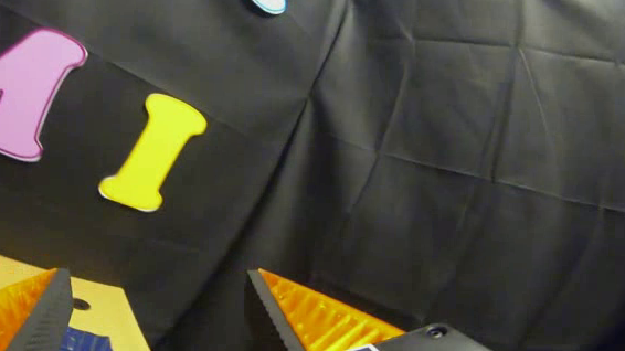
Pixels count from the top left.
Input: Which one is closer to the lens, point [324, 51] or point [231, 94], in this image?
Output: point [231, 94]
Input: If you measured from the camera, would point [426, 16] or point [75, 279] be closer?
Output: point [75, 279]
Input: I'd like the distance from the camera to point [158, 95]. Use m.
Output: 0.741 metres
